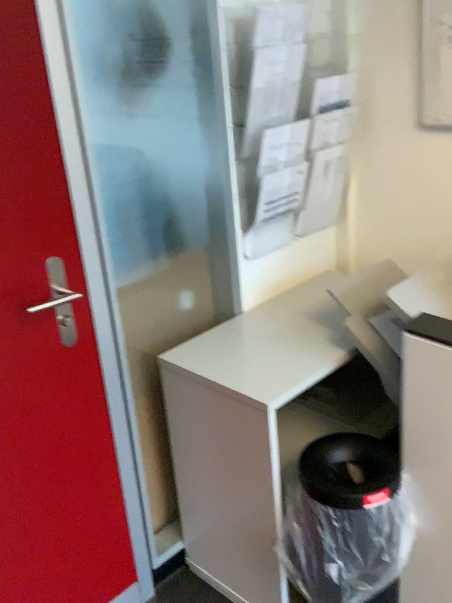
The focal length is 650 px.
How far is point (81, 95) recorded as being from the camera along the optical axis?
1.48 meters

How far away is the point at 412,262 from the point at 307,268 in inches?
13.9

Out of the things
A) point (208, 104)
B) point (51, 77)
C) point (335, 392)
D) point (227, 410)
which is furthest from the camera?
point (335, 392)

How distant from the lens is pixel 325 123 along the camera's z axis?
2004 mm

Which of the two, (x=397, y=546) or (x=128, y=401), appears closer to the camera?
(x=397, y=546)

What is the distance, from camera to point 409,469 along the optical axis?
62.6 inches

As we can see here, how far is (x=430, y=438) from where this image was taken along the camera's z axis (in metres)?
1.53

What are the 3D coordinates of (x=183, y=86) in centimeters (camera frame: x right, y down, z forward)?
(-12, -61, 183)

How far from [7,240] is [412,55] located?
131cm

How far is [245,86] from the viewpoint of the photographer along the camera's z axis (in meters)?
1.79

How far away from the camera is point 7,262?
57.2 inches

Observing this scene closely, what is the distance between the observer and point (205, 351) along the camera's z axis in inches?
72.9

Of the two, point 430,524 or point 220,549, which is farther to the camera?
point 220,549

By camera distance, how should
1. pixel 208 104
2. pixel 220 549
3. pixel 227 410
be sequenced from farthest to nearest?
pixel 220 549, pixel 208 104, pixel 227 410

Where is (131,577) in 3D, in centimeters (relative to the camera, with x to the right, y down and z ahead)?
(-28, 81, 195)

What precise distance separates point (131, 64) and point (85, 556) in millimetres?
1334

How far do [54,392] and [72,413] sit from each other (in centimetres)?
9

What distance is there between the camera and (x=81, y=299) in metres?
1.63

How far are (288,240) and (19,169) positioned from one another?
95cm

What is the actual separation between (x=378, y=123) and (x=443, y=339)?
945 mm

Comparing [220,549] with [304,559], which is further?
[220,549]

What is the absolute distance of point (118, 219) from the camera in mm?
1922

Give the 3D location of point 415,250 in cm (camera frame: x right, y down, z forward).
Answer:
(64, -17, 218)
